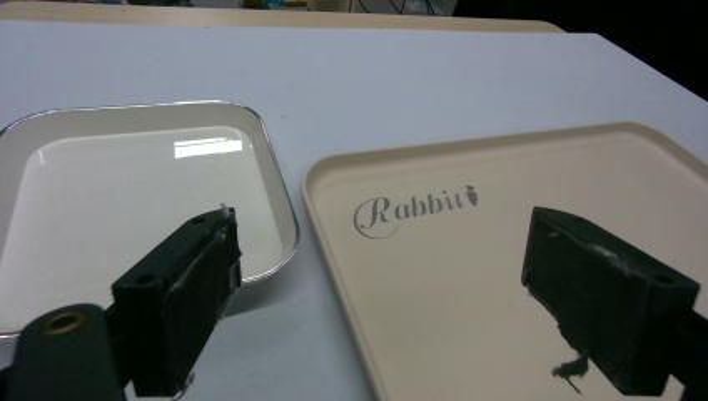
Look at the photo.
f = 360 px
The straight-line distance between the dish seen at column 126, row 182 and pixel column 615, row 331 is 24.3 centimetres.
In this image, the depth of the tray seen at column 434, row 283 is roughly 21.3 centimetres.
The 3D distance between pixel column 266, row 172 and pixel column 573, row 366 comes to 21.2 centimetres.
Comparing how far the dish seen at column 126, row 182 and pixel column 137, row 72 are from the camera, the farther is pixel column 137, row 72.
